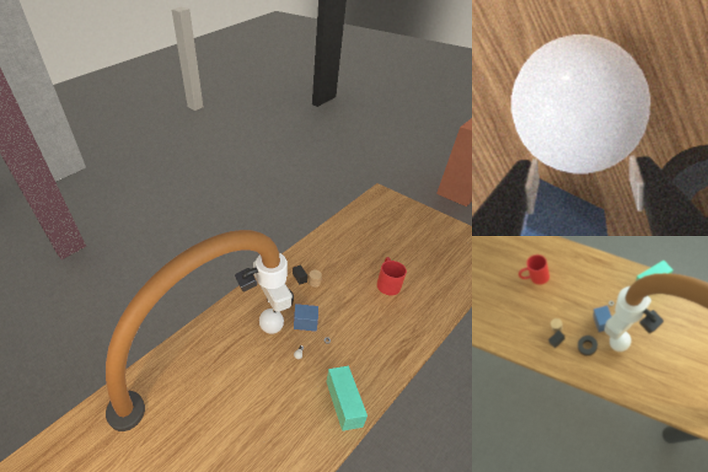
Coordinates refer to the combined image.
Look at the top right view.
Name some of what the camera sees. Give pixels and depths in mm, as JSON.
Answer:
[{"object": "ball", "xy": [580, 104], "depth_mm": 168}]

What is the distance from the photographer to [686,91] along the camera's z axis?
23.7cm

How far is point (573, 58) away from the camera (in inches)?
6.84

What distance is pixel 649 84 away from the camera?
0.234 meters

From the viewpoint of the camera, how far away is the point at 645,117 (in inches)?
7.38

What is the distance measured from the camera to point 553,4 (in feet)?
0.715

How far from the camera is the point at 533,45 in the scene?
22.4 cm
